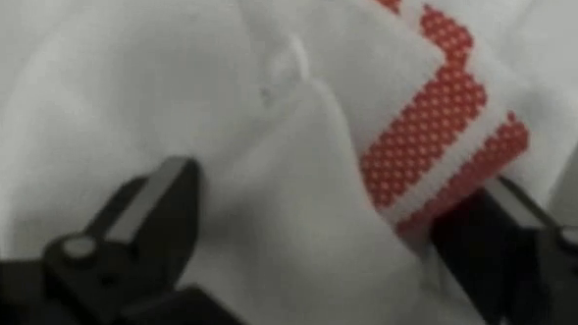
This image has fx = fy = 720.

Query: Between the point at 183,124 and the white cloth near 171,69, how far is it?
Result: 0.5 inches.
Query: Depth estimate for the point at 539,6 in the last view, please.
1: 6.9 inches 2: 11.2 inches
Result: 1
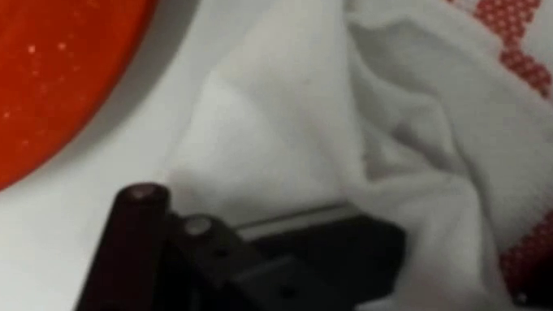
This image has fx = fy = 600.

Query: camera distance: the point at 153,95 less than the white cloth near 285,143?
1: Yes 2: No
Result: 2
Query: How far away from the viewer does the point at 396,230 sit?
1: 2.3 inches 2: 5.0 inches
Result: 2
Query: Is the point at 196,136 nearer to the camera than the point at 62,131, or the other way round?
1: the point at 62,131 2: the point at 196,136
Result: 2
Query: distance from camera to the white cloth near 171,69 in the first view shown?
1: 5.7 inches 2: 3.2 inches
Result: 1
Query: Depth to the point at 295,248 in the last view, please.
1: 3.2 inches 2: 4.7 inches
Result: 2
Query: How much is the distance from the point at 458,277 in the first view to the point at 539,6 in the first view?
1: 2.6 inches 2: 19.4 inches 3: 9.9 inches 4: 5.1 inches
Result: 1
